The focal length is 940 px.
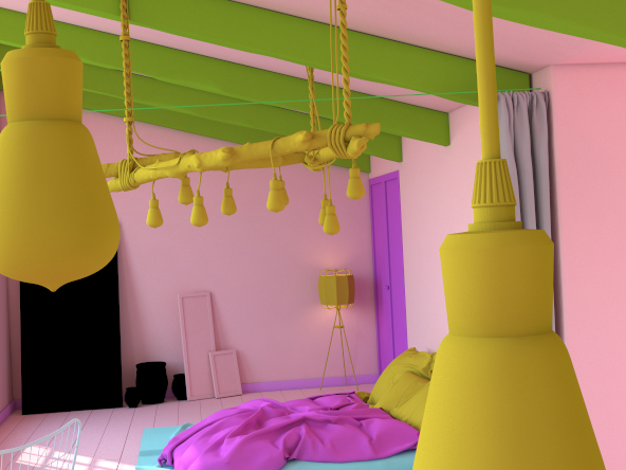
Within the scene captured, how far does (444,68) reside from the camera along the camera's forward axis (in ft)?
20.1

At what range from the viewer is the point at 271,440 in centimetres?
724

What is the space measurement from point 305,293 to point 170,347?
179 centimetres

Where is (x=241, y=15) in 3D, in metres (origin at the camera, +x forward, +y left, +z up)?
(5.95, 0.45, 1.40)

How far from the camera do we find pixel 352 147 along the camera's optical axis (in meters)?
4.87

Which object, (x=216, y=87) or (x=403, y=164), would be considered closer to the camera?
(x=216, y=87)

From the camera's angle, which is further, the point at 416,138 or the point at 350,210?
the point at 350,210

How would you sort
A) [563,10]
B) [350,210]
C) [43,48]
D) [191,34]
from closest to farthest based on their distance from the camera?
[43,48] → [563,10] → [191,34] → [350,210]

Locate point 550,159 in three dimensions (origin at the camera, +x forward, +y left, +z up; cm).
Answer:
(598, -151, 48)

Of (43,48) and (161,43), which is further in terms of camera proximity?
(161,43)

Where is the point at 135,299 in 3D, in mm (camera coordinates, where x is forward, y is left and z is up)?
(11466, 2167, -782)

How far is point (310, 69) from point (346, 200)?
560cm

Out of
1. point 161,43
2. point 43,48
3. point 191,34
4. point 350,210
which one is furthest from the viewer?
point 350,210

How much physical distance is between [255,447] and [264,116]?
12.8 ft

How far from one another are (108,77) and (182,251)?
107 inches

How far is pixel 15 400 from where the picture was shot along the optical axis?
36.9 ft

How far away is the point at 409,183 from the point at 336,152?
4802 mm

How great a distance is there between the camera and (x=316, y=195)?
11.8 metres

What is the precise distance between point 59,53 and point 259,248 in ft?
36.1

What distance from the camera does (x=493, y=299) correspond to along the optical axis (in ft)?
1.54

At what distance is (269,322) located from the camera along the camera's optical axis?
1169 cm

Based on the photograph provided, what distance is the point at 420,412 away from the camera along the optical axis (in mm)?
7641

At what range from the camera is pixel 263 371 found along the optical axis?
460 inches
